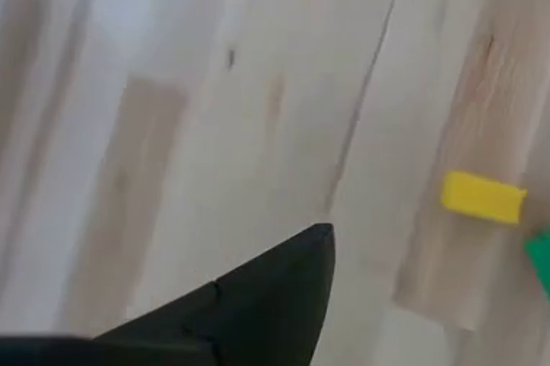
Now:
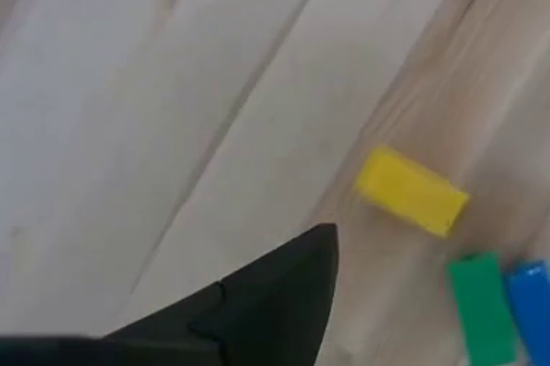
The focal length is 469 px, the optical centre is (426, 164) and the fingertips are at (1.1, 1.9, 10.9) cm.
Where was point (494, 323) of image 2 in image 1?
out of view
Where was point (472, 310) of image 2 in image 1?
out of view
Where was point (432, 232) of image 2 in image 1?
[507, 223]
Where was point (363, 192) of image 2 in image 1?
[447, 207]
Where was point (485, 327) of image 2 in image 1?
out of view
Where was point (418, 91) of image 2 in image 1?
[468, 121]
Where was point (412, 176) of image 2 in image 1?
[481, 185]
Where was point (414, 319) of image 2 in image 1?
[511, 293]
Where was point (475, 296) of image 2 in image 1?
out of view
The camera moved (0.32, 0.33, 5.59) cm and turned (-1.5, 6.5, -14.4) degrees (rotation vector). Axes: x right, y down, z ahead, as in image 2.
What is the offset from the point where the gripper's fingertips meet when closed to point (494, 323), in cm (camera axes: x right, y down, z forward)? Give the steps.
Same point in image 1: out of view, so can't triangulate
Depth by eye ≈ 15.9 cm
Right of the camera = (x - centre x) · depth / focal length = (494 - 426) · 15.9 / 469 = 2.3 cm
Down from the camera = (y - centre y) · depth / focal length = (323 - 164) · 15.9 / 469 = 5.4 cm
Offset = (right, down, depth) - fingertips = (2.3, 5.4, 15.9) - (1.1, 1.9, 10.9) = (1.2, 3.5, 5.0) cm
Between the fingers? no
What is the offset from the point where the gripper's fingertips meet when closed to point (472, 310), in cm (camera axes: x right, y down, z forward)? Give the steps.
Same point in image 1: out of view, so can't triangulate
Depth by eye ≈ 16.1 cm
Right of the camera = (x - centre x) · depth / focal length = (472 - 426) · 16.1 / 469 = 1.6 cm
Down from the camera = (y - centre y) · depth / focal length = (310 - 164) · 16.1 / 469 = 5.0 cm
Offset = (right, down, depth) - fingertips = (1.6, 5.0, 16.1) - (1.1, 1.9, 10.9) = (0.5, 3.1, 5.2) cm
Between the fingers? no
